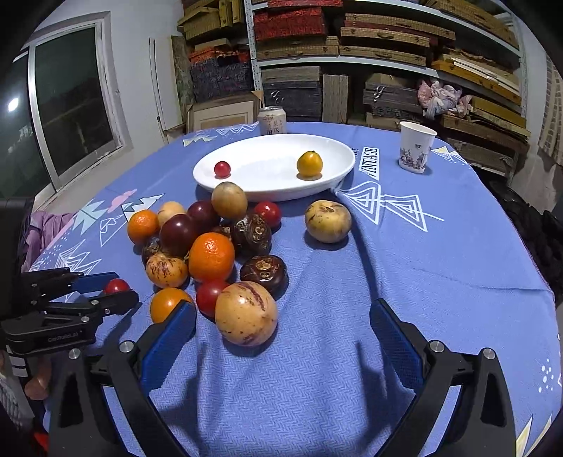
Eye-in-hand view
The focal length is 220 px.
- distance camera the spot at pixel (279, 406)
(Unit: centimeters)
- 10.7 cm
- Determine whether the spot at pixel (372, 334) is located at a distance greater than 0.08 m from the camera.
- yes
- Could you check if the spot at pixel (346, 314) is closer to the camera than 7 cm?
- no
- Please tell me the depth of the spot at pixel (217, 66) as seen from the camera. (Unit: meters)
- 1.200 m
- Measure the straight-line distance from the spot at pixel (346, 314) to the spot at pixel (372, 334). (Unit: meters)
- 0.026 m
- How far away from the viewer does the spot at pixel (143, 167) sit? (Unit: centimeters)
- 48.3 cm
